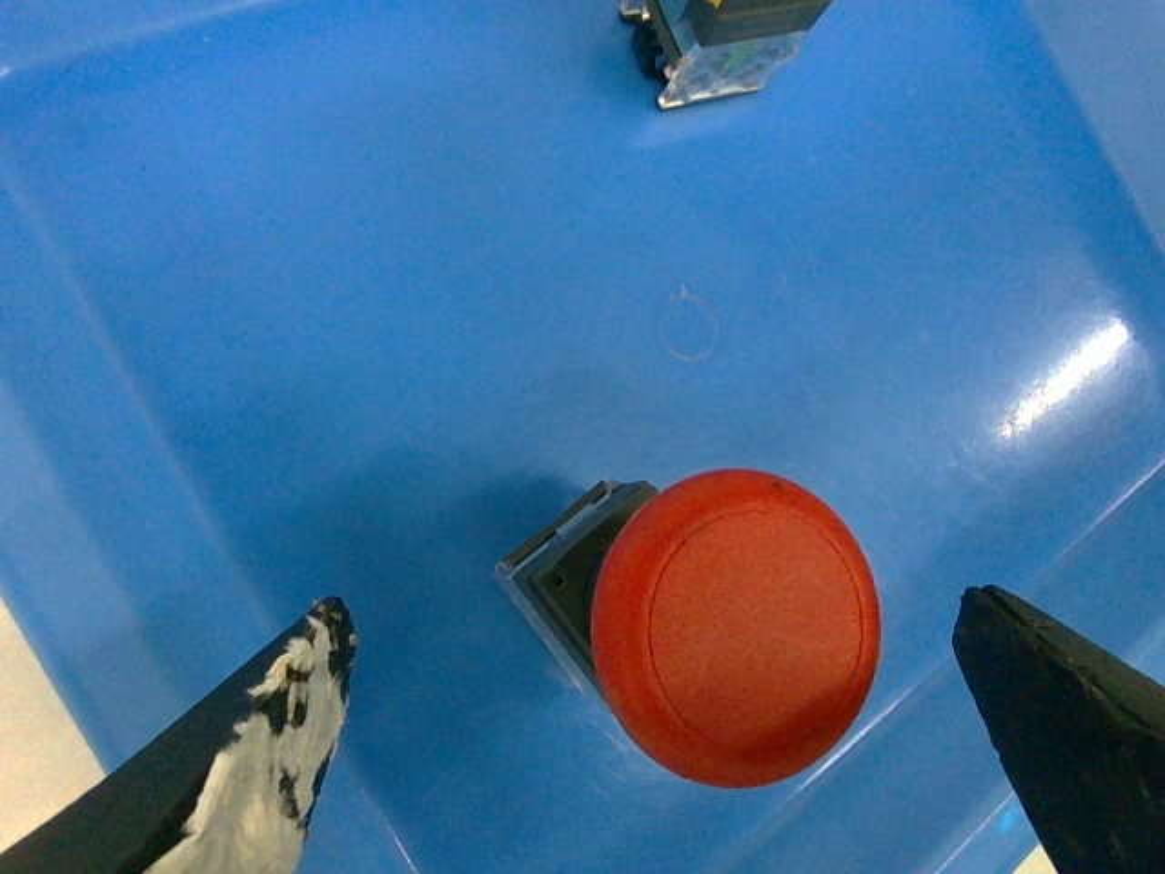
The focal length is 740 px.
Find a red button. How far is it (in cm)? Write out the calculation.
Pixel: (738, 627)
Opposite edges: (736, 470), (736, 785)
Size in pixels = 785 - 470 = 315 px
True size ≈ 3.7 cm
Depth = focal length × true size / size in pixels = 740 × 3.7 / 315 = 8.7 cm
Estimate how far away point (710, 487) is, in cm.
9.0
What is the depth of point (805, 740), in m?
0.086
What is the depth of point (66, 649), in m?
0.105
